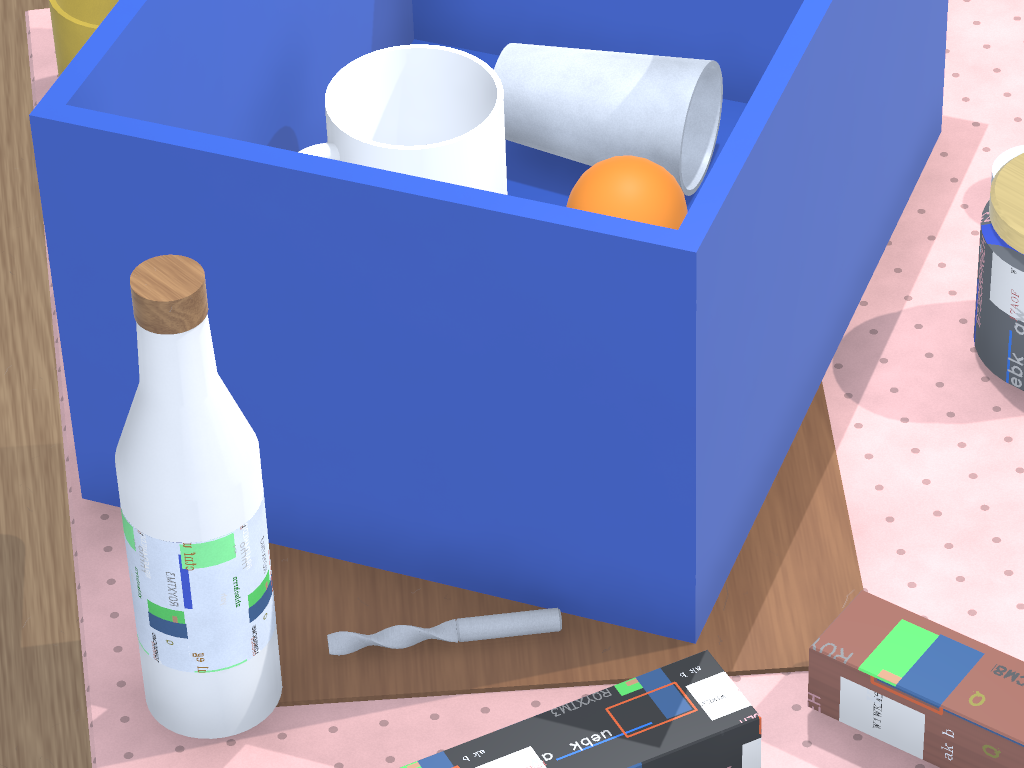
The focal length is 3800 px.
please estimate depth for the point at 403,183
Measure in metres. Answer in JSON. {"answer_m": 1.58}
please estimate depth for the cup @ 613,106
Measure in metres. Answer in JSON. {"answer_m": 1.89}
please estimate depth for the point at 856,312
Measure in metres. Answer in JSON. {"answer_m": 1.86}
